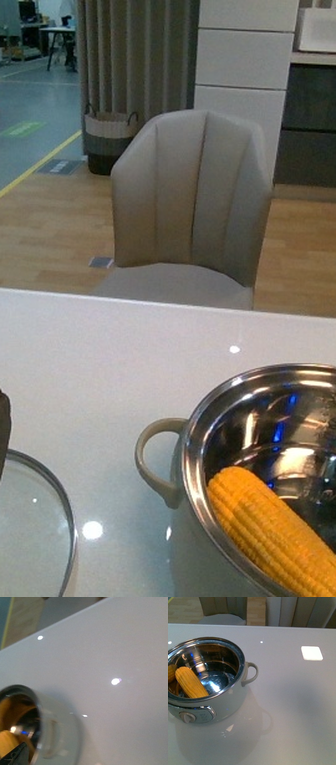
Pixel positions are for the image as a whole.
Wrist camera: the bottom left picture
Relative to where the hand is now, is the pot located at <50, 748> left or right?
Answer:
left
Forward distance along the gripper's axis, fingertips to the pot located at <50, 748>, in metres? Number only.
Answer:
0.184
